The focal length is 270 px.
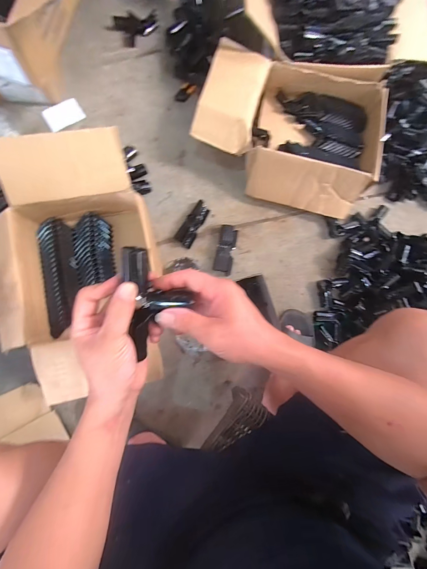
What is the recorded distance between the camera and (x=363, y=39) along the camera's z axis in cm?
71.3

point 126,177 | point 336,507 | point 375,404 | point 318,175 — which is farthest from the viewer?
point 318,175

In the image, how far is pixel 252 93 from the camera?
67.6 cm

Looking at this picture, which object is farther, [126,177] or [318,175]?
[318,175]

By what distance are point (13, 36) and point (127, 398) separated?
738mm

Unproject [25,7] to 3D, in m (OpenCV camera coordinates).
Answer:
(-0.372, -0.548, 0.527)

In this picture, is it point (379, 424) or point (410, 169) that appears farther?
point (410, 169)

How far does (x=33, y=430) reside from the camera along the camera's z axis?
657 mm

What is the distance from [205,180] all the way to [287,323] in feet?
1.57

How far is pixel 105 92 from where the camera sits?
2.643 ft

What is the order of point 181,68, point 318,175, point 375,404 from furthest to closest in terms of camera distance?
point 181,68 > point 318,175 > point 375,404

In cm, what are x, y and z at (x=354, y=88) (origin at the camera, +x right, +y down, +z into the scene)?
(40.3, -55.7, 75.8)

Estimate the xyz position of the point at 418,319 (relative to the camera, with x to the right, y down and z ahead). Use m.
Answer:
(0.278, 0.047, 0.362)

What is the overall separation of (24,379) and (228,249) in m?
0.63

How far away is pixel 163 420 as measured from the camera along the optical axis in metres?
0.70

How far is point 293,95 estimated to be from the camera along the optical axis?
783 millimetres

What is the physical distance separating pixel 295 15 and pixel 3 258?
3.104 feet

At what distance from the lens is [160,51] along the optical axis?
32.74 inches

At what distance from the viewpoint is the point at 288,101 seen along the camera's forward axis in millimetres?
791

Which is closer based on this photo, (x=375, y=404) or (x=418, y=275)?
(x=375, y=404)

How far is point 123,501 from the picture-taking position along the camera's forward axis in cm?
37.8

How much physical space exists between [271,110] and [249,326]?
2.554 feet

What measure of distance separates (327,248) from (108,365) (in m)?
0.71
